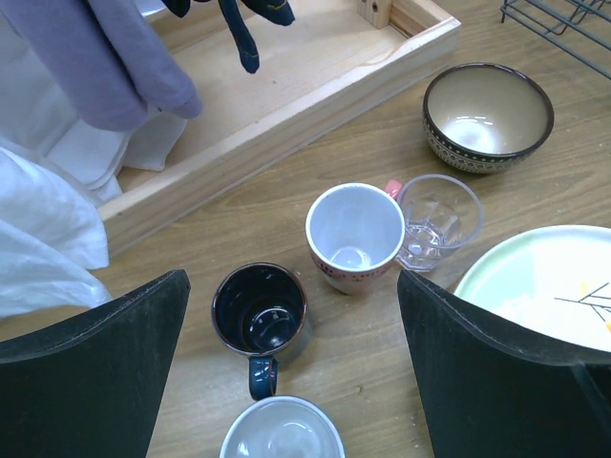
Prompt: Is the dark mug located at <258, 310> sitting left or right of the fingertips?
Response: Left.

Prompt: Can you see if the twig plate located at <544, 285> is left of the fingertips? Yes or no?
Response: No.

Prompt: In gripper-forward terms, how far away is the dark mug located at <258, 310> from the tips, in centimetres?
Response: 6.8 centimetres.

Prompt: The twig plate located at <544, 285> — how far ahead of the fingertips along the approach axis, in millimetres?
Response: 64 millimetres.

